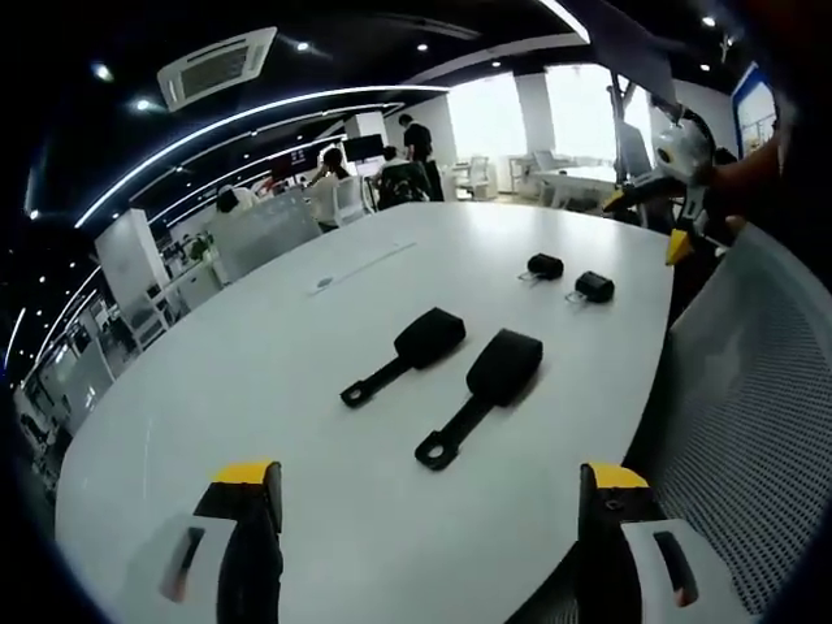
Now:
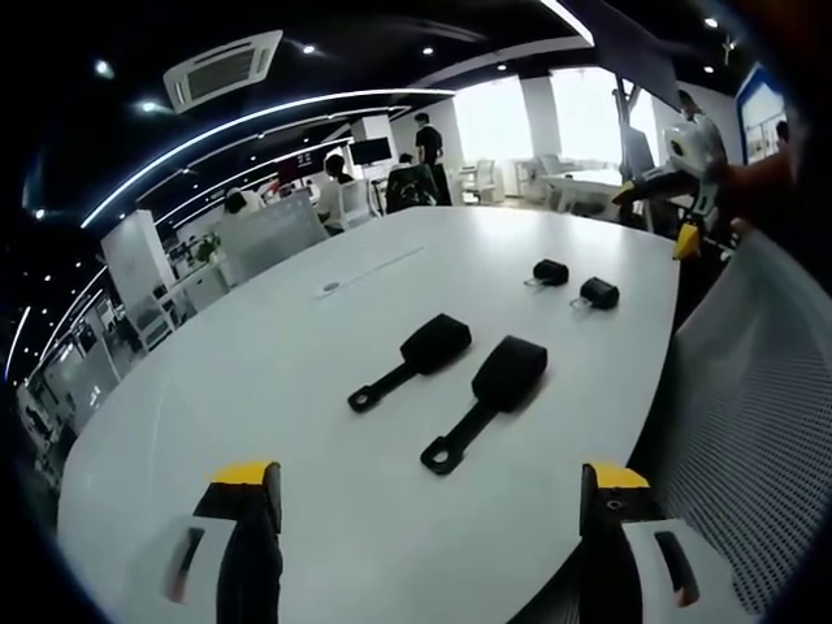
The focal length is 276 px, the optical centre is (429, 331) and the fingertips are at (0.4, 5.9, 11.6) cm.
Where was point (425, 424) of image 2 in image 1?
[419, 419]
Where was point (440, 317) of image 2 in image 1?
[433, 311]
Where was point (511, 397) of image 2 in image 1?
[506, 391]
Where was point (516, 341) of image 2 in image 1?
[511, 334]
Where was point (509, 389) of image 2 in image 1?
[504, 383]
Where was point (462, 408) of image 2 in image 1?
[457, 403]
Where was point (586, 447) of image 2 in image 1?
[582, 442]
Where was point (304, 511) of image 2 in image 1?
[301, 511]
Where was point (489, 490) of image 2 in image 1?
[486, 486]
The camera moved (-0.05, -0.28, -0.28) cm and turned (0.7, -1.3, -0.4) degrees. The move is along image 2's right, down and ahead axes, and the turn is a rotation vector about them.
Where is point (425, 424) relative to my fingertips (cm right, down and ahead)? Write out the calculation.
In image 1: (419, 419)
Lens distortion: small
Corrected for the turn = (419, 419) rotated by (-0.7, 1.3, 0.4) degrees = (425, 423)
Disparity in y = 423 − 424 = -1 px, too small to triangulate
Depth ≈ 24.9 cm
Right of the camera ≈ -0.3 cm
Down from the camera ≈ 8.8 cm
From the fingertips = (right, down, depth) − fingertips = (-0.3, 8.8, 24.9) − (0.4, 5.9, 11.6) = (-0.7, 2.9, 13.3) cm
Between the fingers? no
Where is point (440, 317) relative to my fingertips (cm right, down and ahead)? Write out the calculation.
In image 1: (433, 311)
Lens distortion: small
Corrected for the turn = (433, 311) rotated by (-0.7, 1.3, 0.4) degrees = (439, 314)
Disparity in y = 314 − 317 = -3 px, too small to triangulate
Depth ≈ 33.3 cm
Right of the camera = (x − centre x) × depth / focal length = (440 − 429) × 33.3 / 276 = 1.3 cm
Down from the camera = (y − centre y) × depth / focal length = (317 − 331) × 33.3 / 276 = -1.7 cm
From the fingertips = (right, down, depth) − fingertips = (1.3, -1.7, 33.3) − (0.4, 5.9, 11.6) = (0.9, -7.6, 21.7) cm
Between the fingers? no
